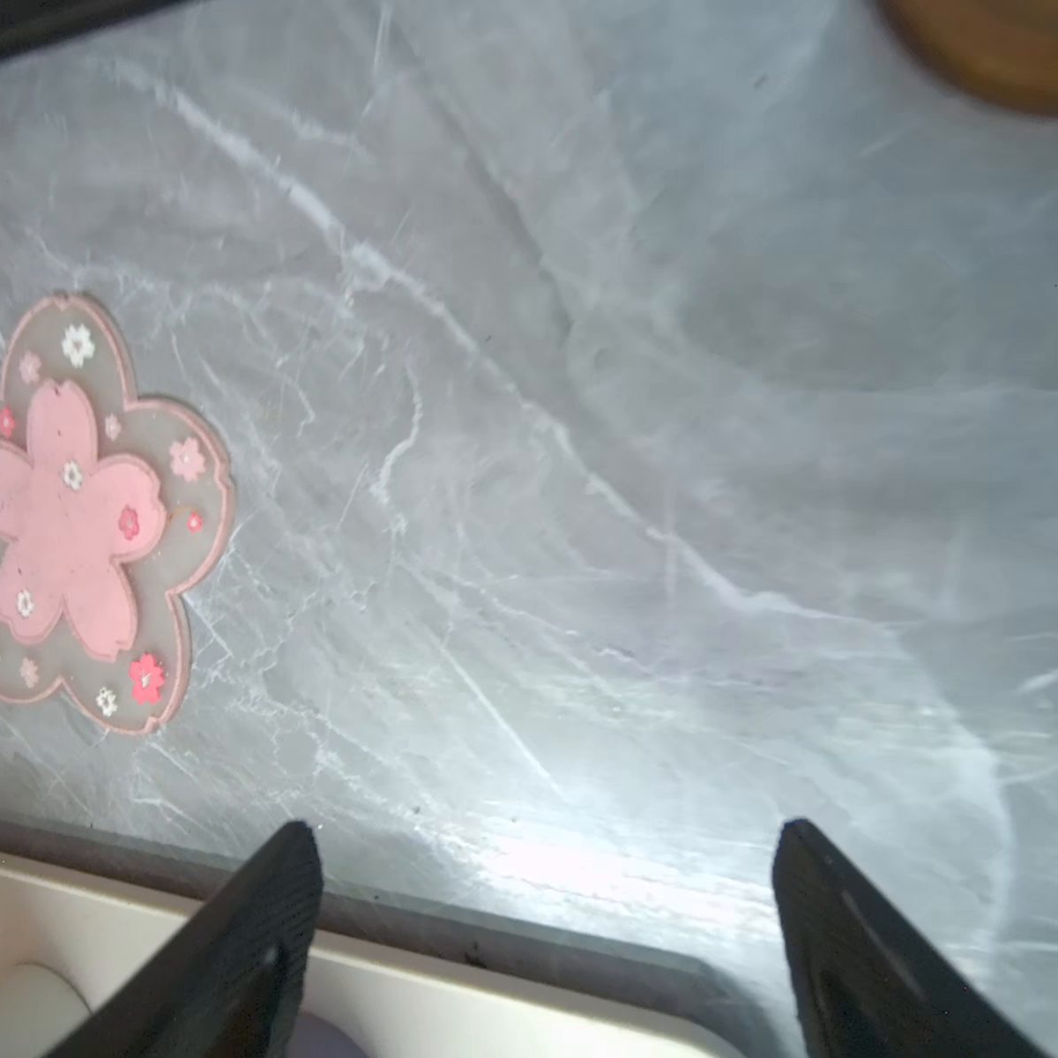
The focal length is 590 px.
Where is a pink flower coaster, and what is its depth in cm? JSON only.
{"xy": [80, 479], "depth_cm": 22.7}
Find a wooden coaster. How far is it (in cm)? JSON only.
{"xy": [1050, 56], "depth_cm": 12.7}
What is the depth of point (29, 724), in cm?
24.5
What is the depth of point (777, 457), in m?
0.16
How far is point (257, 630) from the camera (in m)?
0.21
